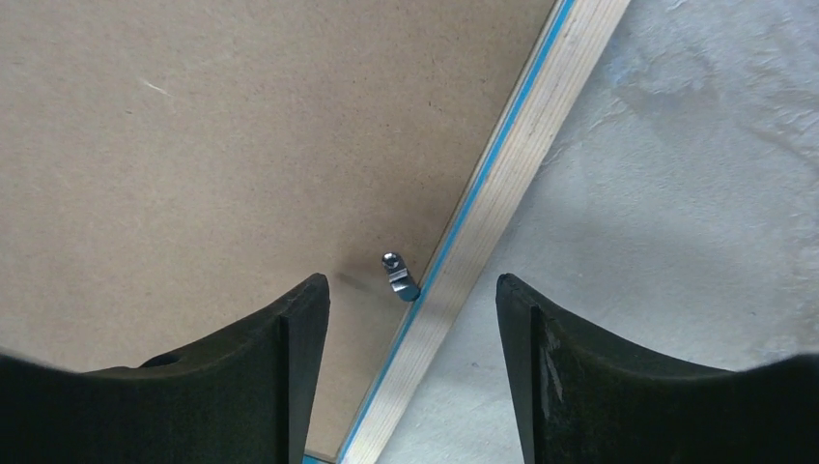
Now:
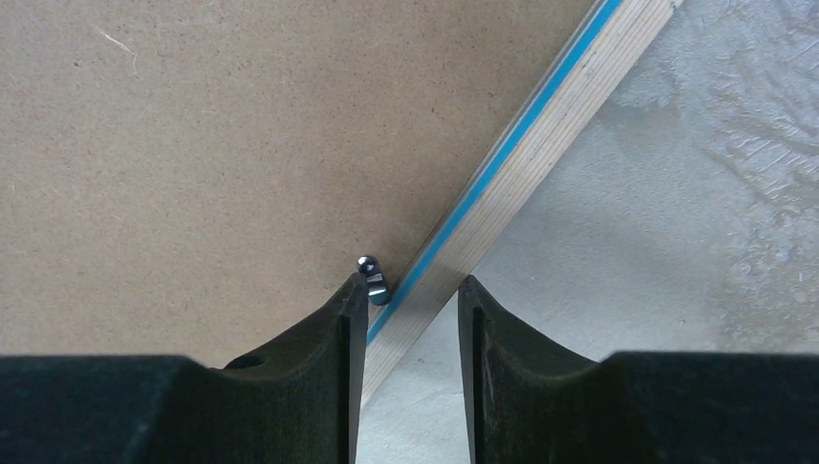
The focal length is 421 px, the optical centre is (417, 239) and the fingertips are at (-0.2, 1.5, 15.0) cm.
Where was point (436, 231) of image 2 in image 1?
[452, 221]
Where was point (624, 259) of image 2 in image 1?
[676, 249]
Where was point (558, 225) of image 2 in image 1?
[602, 219]
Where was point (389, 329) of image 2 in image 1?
[417, 328]
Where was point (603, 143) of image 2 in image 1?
[638, 133]
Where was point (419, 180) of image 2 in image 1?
[428, 172]
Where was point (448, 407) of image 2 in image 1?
[506, 413]
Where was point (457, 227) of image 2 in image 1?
[469, 213]
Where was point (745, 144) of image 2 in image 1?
[796, 119]
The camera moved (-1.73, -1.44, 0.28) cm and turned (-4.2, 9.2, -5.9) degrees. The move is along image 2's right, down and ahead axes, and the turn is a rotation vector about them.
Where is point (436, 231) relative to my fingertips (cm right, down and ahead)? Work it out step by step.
Match in image 1: (452, 221)
Lens distortion: small
With the camera's turn undone = (452, 221) rotated by (4.2, -9.2, 5.9) degrees = (388, 190)
Disparity in x = 388 − 436 = -48 px
Pixels from centre = 388 − 417 = -29 px
Depth = (focal length × move right − pixels from centre × move ahead) ÷ disparity = (421 × (-1.73) − (-29) × 0.28) ÷ (-48) = (-728.33 − (-8.12)) ÷ (-48) = -720.21 ÷ (-48) = 15.0 cm
Right of the camera = (x − centre x) × depth ÷ focal length = (436 − 417) × 15.0 ÷ 421 = 0.7 cm
Down from the camera = (y − centre y) × depth ÷ focal length = (231 − 239) × 15.0 ÷ 421 = -0.3 cm
From the fingertips = (right, down, depth) − fingertips = (0.7, -0.3, 15.0) − (-0.2, 1.5, 15.0) = (0.9, -1.8, 0.0) cm
Between the fingers? maybe
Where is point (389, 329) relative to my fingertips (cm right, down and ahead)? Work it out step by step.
Match in image 1: (417, 328)
Lens distortion: small
With the camera's turn undone = (417, 328) rotated by (4.2, -9.2, 5.9) degrees = (342, 293)
Disparity in x = 342 − 389 = -47 px
Pixels from centre = 342 − 417 = -75 px
Depth = (focal length × move right − pixels from centre × move ahead) ÷ disparity = (421 × (-1.73) − (-75) × 0.28) ÷ (-47) = (-728.33 − (-21)) ÷ (-47) = -707.33 ÷ (-47) = 15.0 cm
Right of the camera = (x − centre x) × depth ÷ focal length = (389 − 417) × 15.0 ÷ 421 = -1.0 cm
Down from the camera = (y − centre y) × depth ÷ focal length = (329 − 239) × 15.0 ÷ 421 = 3.2 cm
From the fingertips = (right, down, depth) − fingertips = (-1.0, 3.2, 15.0) − (-0.2, 1.5, 15.0) = (-0.8, 1.7, 0.0) cm
Between the fingers? maybe
